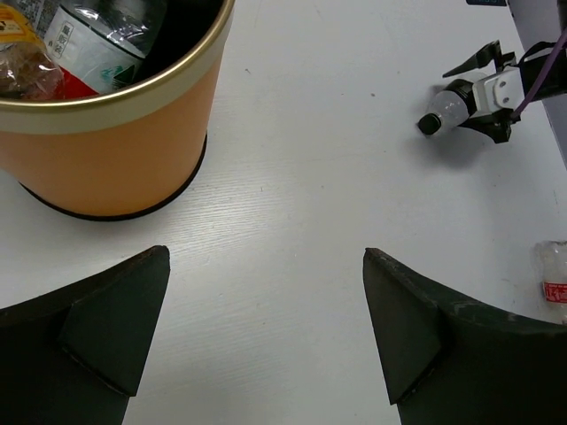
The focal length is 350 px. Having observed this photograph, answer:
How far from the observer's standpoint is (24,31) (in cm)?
22.1

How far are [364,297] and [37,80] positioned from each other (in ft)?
1.410

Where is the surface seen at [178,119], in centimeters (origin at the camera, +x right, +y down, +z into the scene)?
(-6.9, -6.8, 24.3)

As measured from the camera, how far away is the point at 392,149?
548 millimetres

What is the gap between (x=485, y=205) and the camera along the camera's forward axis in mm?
581

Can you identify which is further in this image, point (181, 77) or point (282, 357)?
point (282, 357)

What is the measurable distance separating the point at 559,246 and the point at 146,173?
2.067 ft

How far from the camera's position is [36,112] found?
0.168 m

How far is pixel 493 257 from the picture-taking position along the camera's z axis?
56.5 centimetres

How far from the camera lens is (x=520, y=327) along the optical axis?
0.212ft

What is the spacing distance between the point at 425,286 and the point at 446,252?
1.627ft

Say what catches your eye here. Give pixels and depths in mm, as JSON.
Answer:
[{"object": "red label", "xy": [555, 293], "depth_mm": 553}, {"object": "bin", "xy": [107, 150], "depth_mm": 227}]

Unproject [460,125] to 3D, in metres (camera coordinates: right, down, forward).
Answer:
(0.298, -0.147, 0.561)

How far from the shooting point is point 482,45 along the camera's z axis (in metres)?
0.659

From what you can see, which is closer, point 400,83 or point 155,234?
point 155,234

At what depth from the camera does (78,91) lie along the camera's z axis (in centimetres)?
25.7

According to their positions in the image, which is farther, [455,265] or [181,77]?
[455,265]

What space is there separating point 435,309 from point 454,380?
15 millimetres
